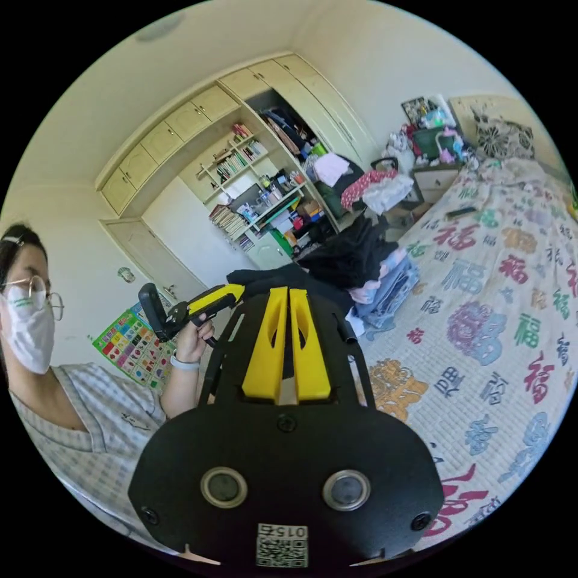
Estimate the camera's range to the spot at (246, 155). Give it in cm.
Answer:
199 centimeters
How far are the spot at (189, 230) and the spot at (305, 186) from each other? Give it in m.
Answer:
1.89 meters
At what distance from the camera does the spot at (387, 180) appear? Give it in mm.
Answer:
1182 millimeters
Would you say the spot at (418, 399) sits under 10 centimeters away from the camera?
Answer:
No
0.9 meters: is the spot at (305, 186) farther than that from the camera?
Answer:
Yes
